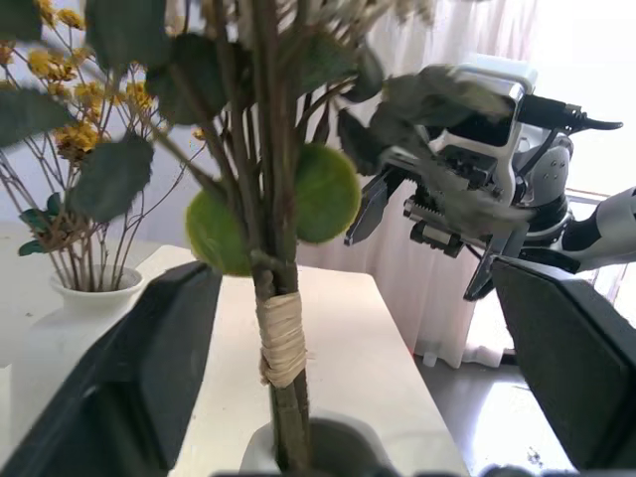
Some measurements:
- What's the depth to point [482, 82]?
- 21.7 cm
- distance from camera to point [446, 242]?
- 25.7 cm
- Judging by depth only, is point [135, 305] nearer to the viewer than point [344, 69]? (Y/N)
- Y
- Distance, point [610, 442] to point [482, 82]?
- 20.1 cm
